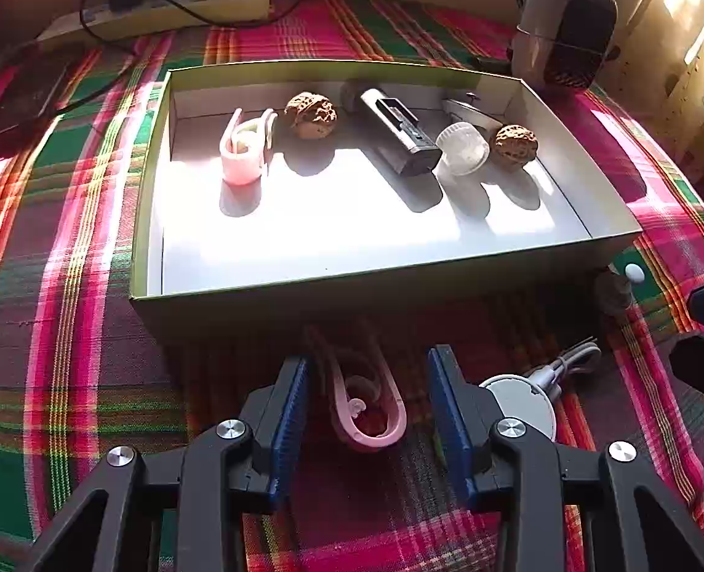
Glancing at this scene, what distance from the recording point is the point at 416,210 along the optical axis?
18.8 centimetres

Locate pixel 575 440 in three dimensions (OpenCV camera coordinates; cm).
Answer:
(9.7, 7.0, 13.6)

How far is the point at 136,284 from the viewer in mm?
108

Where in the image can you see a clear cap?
[463, 147]

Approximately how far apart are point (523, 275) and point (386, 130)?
0.344ft

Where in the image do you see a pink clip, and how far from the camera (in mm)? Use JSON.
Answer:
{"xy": [244, 146], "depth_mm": 174}

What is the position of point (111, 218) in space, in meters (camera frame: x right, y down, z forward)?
(-0.120, -0.031, 0.159)

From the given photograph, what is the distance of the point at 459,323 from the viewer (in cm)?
15.8

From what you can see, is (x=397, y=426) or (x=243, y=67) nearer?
(x=397, y=426)

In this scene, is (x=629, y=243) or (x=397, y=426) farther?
(x=629, y=243)

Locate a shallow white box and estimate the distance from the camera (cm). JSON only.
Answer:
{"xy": [386, 286], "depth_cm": 13.0}

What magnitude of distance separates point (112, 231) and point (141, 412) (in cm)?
8.9

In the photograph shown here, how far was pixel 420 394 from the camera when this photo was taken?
140mm

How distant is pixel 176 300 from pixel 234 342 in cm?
3.7

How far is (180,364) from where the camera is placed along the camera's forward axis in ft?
0.428

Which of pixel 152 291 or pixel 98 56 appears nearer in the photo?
pixel 152 291

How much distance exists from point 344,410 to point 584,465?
0.242 ft

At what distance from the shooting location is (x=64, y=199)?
16.0cm

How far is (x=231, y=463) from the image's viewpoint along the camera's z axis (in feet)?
0.239

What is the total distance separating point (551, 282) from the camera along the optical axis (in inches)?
6.98
